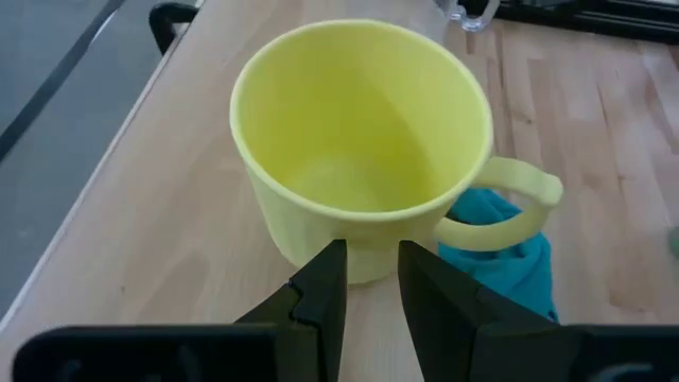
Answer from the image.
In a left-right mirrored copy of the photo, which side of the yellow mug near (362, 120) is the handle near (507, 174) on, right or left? Left
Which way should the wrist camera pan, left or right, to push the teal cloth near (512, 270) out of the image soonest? Left
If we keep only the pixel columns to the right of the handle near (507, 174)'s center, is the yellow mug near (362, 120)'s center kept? No
